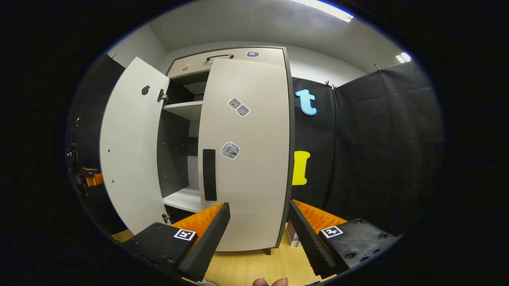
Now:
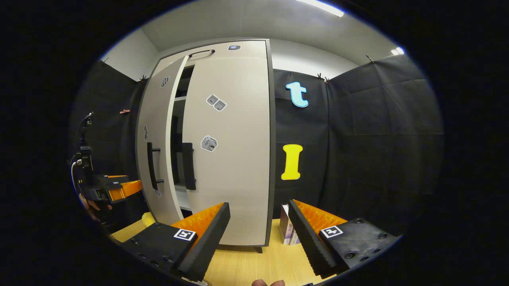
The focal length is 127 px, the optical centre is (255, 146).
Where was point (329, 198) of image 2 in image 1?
[333, 204]
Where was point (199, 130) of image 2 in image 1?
[220, 135]
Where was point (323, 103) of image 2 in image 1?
[330, 111]
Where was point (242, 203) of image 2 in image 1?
[258, 207]
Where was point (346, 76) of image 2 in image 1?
[354, 84]
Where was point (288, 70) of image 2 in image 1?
[297, 77]
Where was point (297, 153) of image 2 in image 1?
[304, 159]
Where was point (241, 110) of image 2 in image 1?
[263, 117]
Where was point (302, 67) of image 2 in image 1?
[310, 74]
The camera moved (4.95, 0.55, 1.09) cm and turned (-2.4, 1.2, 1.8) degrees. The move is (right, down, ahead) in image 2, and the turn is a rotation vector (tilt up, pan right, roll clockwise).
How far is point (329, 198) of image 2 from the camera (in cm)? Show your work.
Match in image 1: (333, 204)
Lens distortion: too large to triangulate
Depth by eye ≈ 97.8 cm
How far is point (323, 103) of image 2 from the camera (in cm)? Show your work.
Match in image 1: (330, 111)
Lens distortion: too large to triangulate
Depth by eye ≈ 105.1 cm
